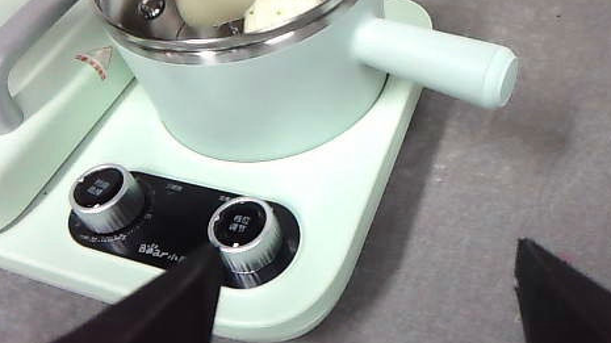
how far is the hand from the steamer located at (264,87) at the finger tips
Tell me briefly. 0.187 metres.
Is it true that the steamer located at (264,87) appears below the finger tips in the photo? No.
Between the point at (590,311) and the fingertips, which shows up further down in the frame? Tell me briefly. In the frame, the point at (590,311) appears further down.
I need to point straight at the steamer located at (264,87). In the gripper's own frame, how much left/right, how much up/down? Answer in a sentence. Move the gripper 0.051 metres left and 0.021 metres down.
